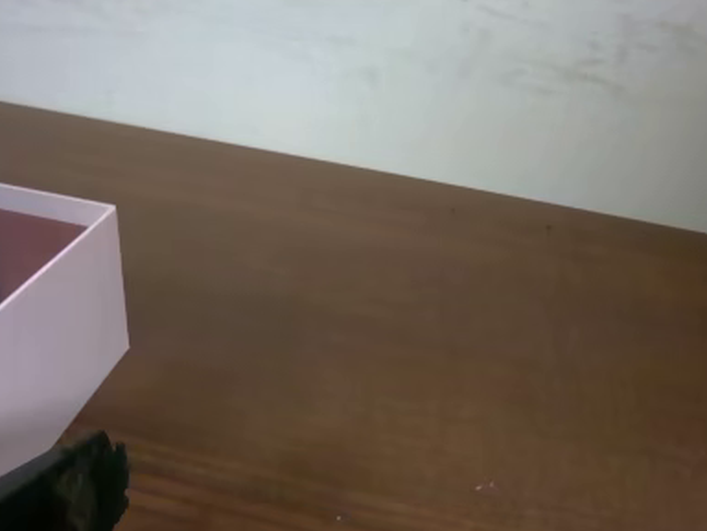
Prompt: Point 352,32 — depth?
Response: Roughly 565 mm.

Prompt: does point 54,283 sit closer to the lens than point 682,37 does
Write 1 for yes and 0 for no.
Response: 1

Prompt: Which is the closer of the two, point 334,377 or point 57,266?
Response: The closer one is point 57,266.

